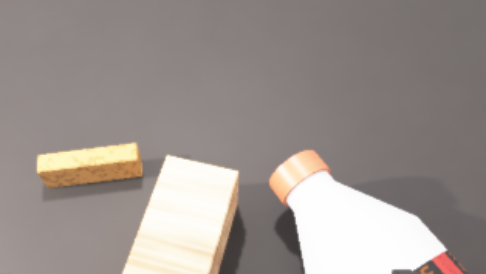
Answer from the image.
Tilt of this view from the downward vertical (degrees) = 34 degrees
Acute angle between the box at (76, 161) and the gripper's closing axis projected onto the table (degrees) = 6 degrees
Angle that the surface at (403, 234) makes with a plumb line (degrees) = 74 degrees
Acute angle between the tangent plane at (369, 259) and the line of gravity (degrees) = 69 degrees
